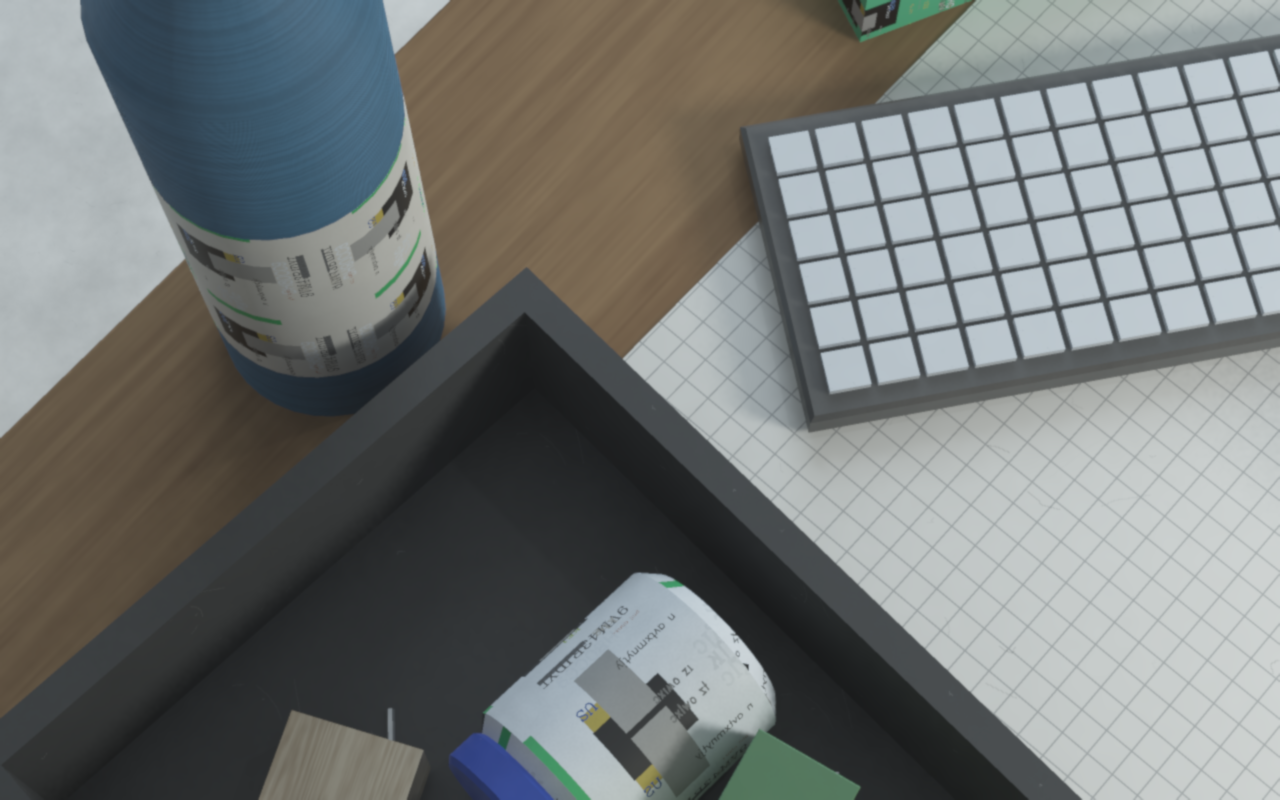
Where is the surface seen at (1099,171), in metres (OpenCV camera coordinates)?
(0.181, -0.090, 0.868)

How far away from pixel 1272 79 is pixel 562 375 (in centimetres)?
31.7

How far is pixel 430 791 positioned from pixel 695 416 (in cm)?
17.5

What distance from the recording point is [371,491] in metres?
0.80

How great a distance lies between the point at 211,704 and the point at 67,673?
8.0 cm

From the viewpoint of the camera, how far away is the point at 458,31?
0.91 meters

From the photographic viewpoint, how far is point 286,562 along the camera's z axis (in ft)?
2.58

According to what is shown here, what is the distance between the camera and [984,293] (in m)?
0.85

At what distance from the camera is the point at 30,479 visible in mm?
840

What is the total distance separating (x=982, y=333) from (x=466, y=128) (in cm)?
22.6

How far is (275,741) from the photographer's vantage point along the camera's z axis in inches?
31.43

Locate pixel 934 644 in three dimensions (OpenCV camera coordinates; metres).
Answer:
(0.109, 0.091, 0.814)

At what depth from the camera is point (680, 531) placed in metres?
0.83

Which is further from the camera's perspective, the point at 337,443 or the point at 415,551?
the point at 415,551

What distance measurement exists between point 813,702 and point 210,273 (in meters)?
0.27

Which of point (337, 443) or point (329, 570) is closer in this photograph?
point (337, 443)

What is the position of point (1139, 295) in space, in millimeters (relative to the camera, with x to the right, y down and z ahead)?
(193, -40, 851)

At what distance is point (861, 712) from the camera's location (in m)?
0.80

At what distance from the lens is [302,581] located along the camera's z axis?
81.1 cm

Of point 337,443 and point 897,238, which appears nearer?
point 337,443

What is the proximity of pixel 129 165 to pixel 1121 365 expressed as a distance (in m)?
1.20
